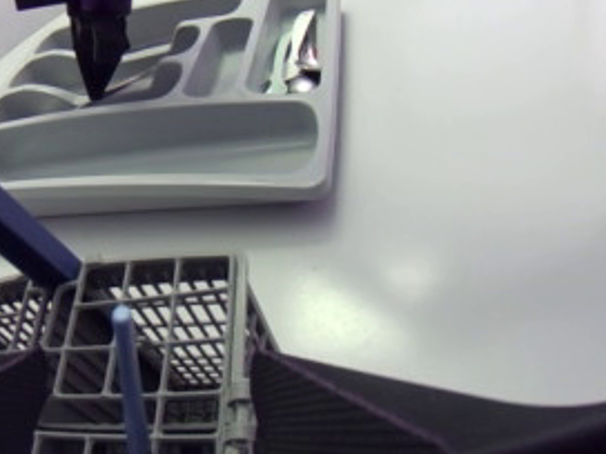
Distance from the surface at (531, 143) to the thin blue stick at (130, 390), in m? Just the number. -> 0.315
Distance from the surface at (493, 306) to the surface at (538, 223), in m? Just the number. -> 0.064
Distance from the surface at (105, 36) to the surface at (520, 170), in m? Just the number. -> 0.329
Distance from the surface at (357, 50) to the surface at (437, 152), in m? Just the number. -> 0.150
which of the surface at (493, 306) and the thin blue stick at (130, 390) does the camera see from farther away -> surface at (493, 306)
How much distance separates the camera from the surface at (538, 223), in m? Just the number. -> 0.289
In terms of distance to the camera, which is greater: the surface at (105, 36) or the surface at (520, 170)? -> surface at (105, 36)
